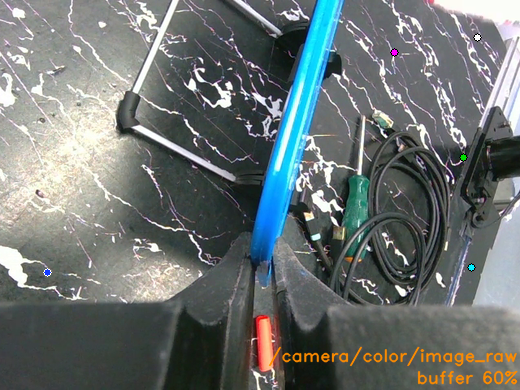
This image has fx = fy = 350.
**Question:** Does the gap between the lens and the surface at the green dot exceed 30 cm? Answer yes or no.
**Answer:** Yes

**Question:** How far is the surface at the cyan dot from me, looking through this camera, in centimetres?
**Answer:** Close to 49.1 cm.

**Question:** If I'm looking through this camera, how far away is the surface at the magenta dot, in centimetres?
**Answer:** 43.6 cm, roughly.

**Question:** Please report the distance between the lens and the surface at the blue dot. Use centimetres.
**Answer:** 21.7 cm or so.

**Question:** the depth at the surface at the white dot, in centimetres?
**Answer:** Close to 56.7 cm.

